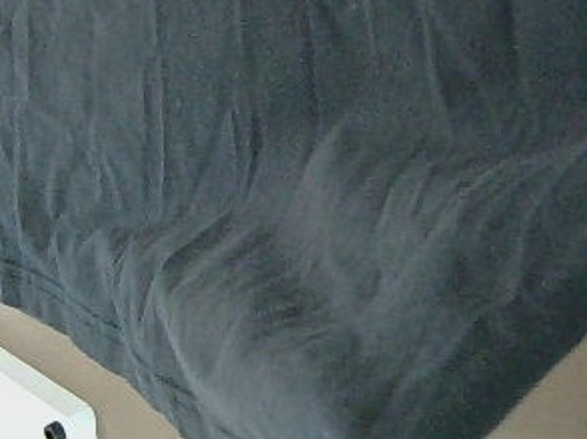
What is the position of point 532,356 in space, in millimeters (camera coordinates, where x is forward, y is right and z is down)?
(190, 49, 28)

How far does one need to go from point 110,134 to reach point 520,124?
0.174 meters

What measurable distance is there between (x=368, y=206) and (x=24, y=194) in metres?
0.206

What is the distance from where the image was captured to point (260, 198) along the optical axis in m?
0.308

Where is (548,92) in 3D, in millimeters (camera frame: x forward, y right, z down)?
(228, 63, -31)

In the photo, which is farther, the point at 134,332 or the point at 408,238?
the point at 134,332

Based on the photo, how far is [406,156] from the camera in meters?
0.258

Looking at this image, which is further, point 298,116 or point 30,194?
point 30,194

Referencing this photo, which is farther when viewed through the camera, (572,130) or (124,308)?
(124,308)

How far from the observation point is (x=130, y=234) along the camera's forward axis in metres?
0.365

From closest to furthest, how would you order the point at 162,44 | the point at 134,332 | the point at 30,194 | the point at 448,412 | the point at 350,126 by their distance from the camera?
the point at 448,412 → the point at 350,126 → the point at 162,44 → the point at 134,332 → the point at 30,194

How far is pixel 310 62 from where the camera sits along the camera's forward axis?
0.899 ft

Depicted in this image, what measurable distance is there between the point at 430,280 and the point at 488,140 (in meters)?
0.048

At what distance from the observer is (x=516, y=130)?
0.236 m

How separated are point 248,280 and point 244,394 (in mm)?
50

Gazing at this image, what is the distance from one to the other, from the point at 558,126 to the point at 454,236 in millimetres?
39

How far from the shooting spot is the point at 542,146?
0.757 feet

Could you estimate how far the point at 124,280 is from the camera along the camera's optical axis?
1.191 feet

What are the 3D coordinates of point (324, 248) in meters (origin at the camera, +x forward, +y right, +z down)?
(0.263, 0.009, 0.008)

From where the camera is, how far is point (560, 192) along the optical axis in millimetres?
212

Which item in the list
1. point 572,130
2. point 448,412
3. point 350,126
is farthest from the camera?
point 350,126

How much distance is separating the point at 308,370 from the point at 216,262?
9.4cm

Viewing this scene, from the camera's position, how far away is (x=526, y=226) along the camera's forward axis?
0.211 meters
